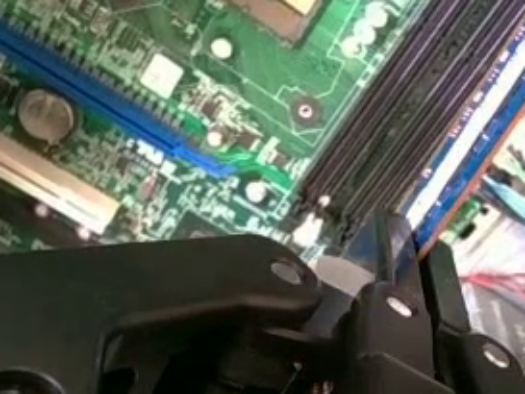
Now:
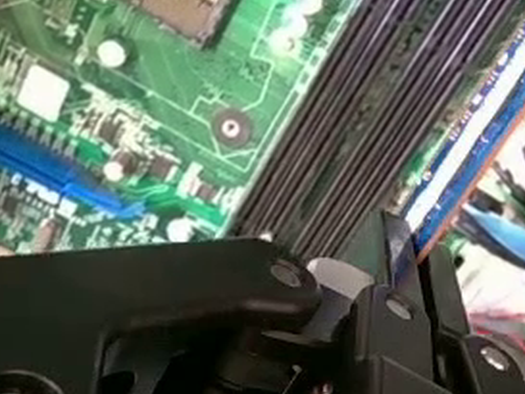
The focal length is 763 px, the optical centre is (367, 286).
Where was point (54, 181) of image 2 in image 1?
[166, 144]
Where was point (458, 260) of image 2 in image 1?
[471, 228]
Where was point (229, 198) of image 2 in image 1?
[298, 167]
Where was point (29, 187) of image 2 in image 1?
[140, 149]
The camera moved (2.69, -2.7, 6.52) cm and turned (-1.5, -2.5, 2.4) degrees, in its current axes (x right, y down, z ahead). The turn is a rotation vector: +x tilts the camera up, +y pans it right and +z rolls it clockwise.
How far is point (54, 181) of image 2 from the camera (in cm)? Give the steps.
Same point in image 1: (166, 144)
Lens distortion: small
Corrected for the turn = (166, 144) rotated by (1.5, 2.5, -2.4) degrees = (194, 133)
Disparity in x = 194 − 54 = 140 px
Pixels from centre = 194 − 367 = -173 px
Depth = (focal length × move right − pixels from centre × move ahead) / disparity = (763 × 2.69 − (-173) × 6.52) / 140 = (2052.47 − (-1127.96)) / 140 = 3180.43 / 140 = 22.7 cm
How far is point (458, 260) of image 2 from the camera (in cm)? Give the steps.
Same point in image 1: (471, 228)
Lens distortion: small
Corrected for the turn = (471, 228) rotated by (1.5, 2.5, -2.4) degrees = (502, 202)
Disparity in y = 202 − 260 = -58 px
Pixels from centre = 202 − 286 = -84 px
Depth = (focal length × move down − pixels from centre × move ahead) / disparity = (763 × (-2.7) − (-84) × 6.52) / (-58) = (-2060.1 − (-547.68)) / (-58) = -1512.42 / (-58) = 26.1 cm
